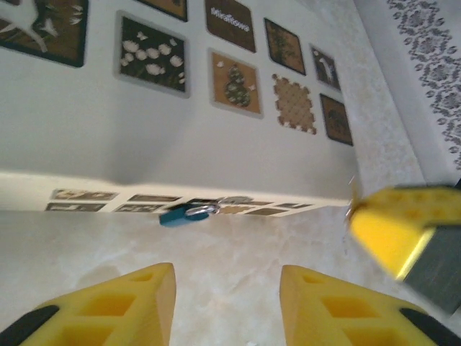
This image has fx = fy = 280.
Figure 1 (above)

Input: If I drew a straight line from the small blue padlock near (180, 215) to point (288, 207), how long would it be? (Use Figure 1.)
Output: 84 mm
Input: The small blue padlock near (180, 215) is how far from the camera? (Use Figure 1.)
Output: 175 mm
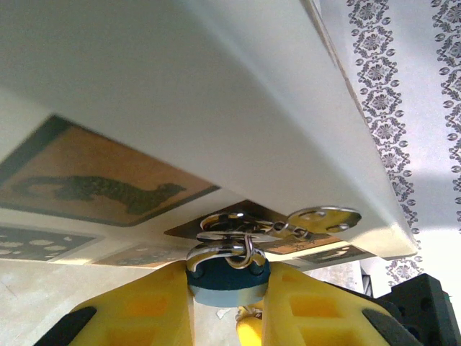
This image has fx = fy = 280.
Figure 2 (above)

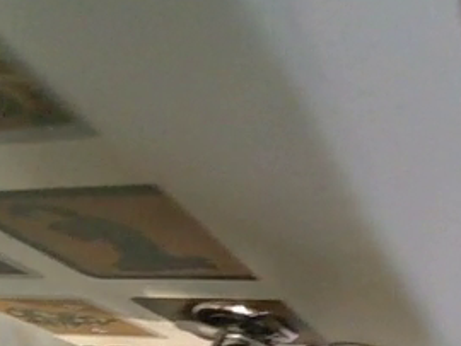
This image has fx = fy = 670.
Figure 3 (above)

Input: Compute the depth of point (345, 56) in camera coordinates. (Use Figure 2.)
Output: 588 mm
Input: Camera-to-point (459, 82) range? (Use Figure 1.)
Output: 526 mm
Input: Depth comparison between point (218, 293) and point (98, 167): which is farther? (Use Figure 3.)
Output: point (218, 293)
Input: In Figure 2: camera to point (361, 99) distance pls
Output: 586 mm
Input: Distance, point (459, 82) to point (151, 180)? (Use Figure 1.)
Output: 646 mm
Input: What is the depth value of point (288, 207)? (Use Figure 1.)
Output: 213 mm
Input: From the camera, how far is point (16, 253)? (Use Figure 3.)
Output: 92 mm
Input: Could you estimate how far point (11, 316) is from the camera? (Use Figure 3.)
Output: 129 mm
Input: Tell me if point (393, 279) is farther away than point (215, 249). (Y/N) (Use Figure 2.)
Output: Y
